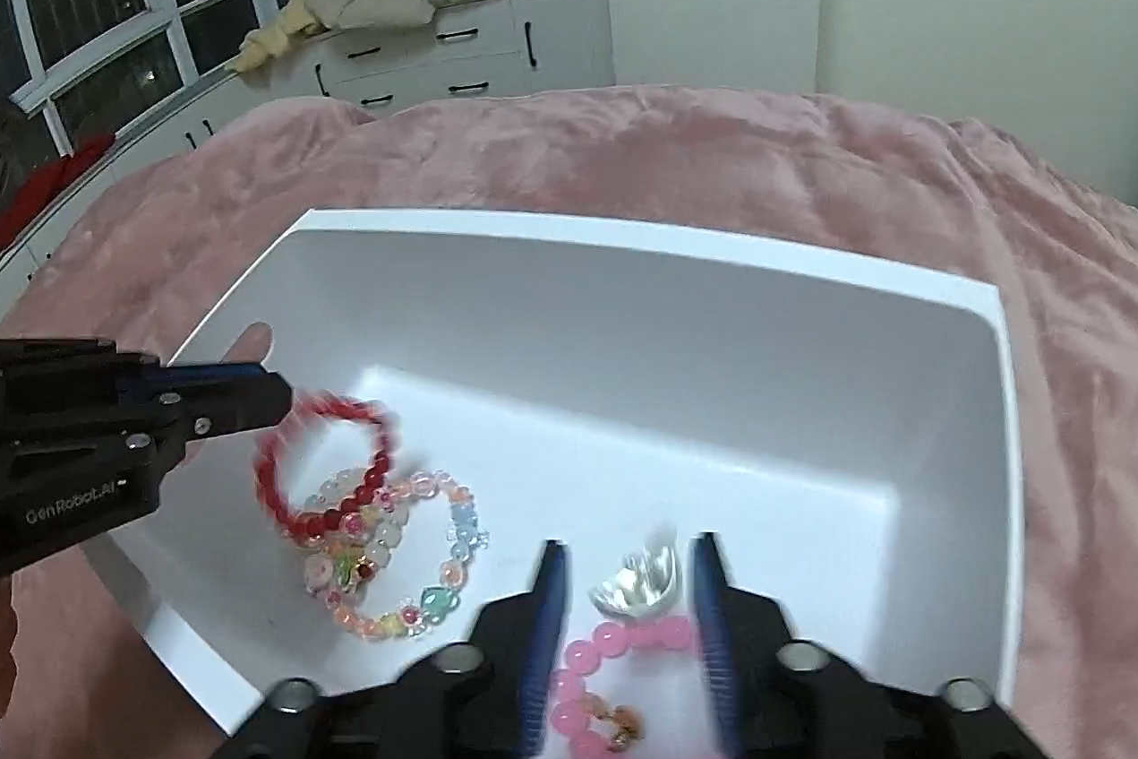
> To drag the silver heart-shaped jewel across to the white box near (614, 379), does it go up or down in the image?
up
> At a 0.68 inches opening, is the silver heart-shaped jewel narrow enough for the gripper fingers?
no
